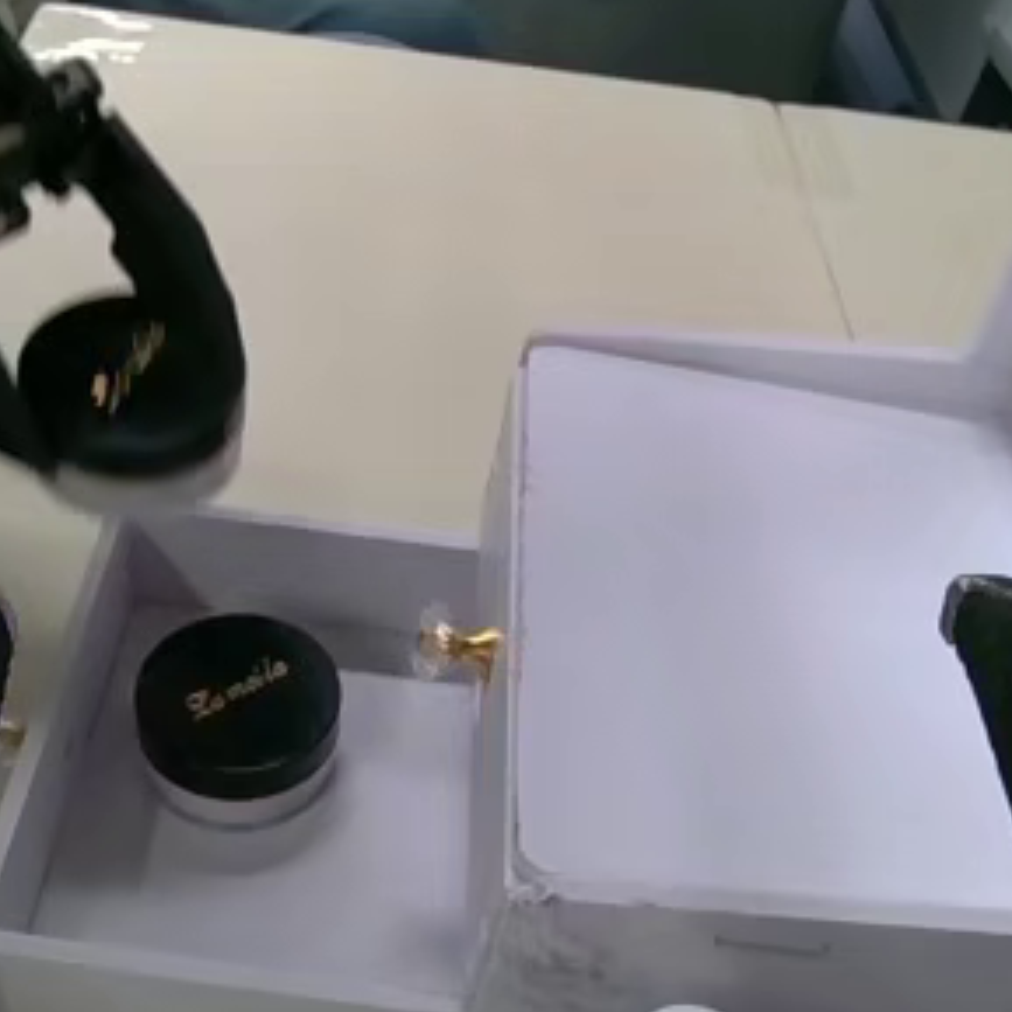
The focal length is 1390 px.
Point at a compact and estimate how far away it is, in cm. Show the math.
Location: (236, 698)
Endpoints: (238, 614), (238, 831)
Size in pixels = 831 - 614 = 217 px
Physical size ≈ 5.6 cm
Depth = focal length · physical size / size in pixels = 1390 · 5.6 / 217 = 35.9 cm
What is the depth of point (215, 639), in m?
0.362
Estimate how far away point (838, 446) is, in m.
0.334
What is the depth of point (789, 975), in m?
0.237
